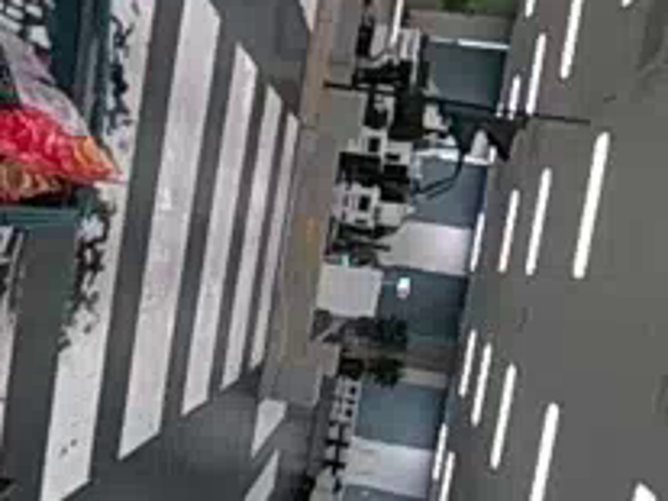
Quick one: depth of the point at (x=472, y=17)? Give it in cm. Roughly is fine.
1537
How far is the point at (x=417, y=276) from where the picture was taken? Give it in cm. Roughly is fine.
1543
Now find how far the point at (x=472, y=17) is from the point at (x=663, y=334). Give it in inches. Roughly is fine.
488
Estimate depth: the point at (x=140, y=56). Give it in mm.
2760
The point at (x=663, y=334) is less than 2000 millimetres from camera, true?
no
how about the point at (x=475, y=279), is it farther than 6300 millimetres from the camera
yes
